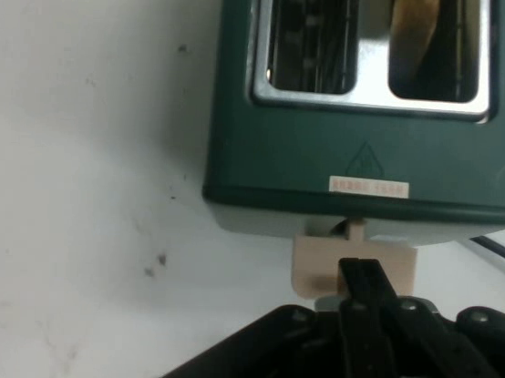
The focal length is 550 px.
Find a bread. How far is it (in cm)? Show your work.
Location: (418, 15)
Endpoints: (391, 25), (432, 36)
Span in the image = √((432 - 391)² + (36 - 25)²) = 42 px
Actual span ≈ 1.8 cm
Distance from the camera = focal length × actual span / span in the image = 550 × 1.8 / 42 = 23.6 cm
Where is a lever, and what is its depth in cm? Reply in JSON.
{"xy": [314, 265], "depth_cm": 23.3}
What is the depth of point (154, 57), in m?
0.400
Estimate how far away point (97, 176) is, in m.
0.385
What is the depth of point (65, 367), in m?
0.363
